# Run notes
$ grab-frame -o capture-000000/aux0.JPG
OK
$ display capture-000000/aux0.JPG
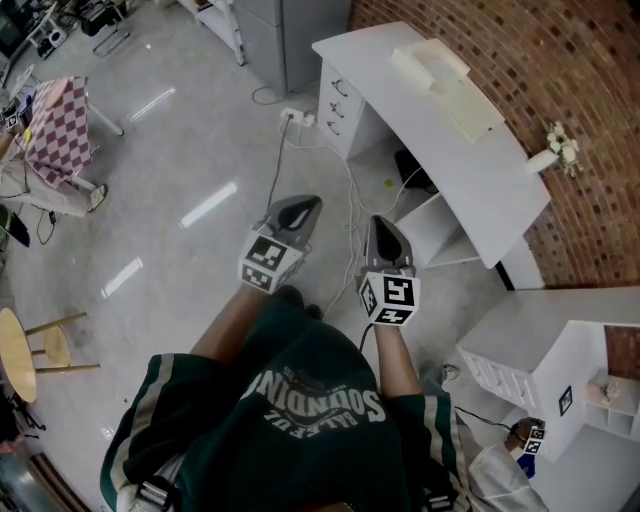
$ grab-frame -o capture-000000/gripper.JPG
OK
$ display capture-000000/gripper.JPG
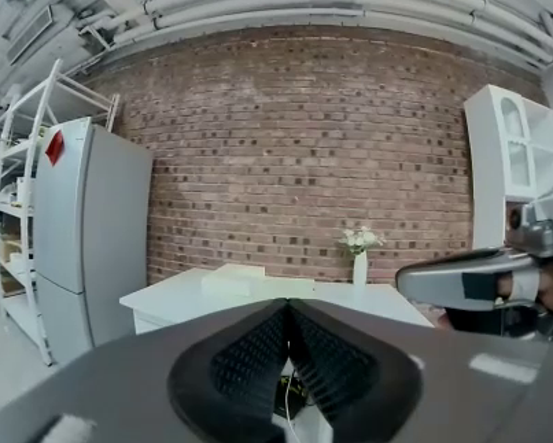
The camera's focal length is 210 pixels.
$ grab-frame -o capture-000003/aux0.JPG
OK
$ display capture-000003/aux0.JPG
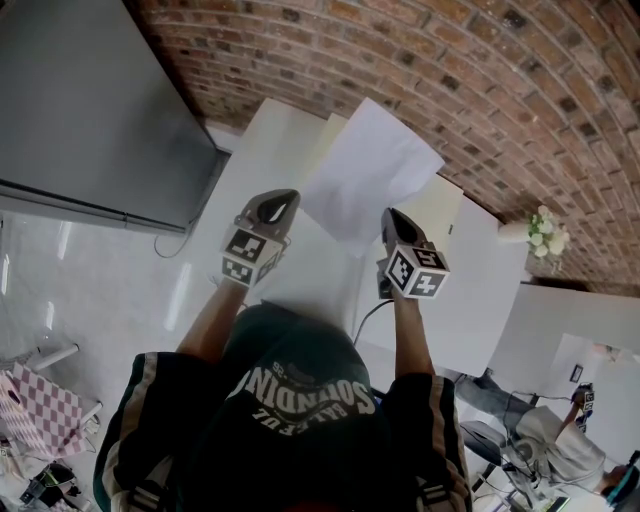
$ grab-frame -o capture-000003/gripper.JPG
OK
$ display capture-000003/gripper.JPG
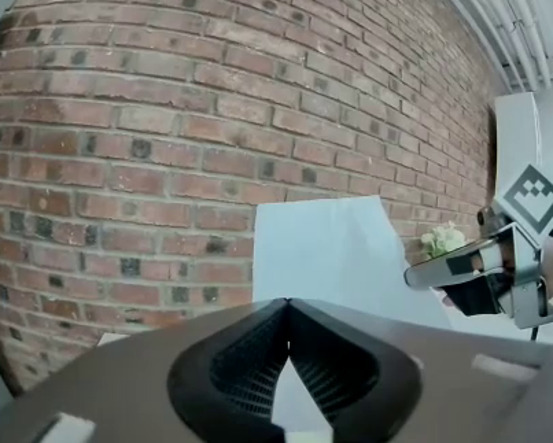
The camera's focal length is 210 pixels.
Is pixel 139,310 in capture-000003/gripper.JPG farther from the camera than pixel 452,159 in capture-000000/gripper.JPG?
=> nope
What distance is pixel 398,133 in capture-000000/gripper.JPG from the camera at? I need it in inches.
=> 43.5 inches
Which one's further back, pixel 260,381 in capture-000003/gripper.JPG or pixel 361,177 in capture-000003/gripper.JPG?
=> pixel 361,177 in capture-000003/gripper.JPG
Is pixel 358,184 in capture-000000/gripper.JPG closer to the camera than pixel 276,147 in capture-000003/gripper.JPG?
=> nope
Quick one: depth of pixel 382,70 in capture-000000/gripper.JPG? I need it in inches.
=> 43.3 inches
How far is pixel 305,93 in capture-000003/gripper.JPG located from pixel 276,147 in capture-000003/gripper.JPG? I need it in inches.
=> 6.2 inches
